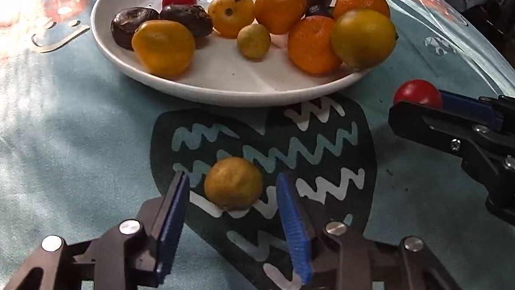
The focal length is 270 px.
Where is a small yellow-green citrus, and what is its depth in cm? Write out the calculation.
Location: (232, 183)
Opposite edges: (209, 169), (258, 199)
Apparent span = √((258 − 209)² + (199 − 169)²) = 57 px
Physical span ≈ 2.8 cm
Depth = focal length × physical span / apparent span = 270 × 2.8 / 57 = 13.3 cm
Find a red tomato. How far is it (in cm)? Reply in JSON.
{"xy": [418, 92], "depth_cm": 11.1}
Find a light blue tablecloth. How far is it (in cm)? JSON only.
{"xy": [13, 137], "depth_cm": 14.5}
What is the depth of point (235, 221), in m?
0.130
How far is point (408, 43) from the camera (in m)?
0.243
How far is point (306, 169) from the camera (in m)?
0.152
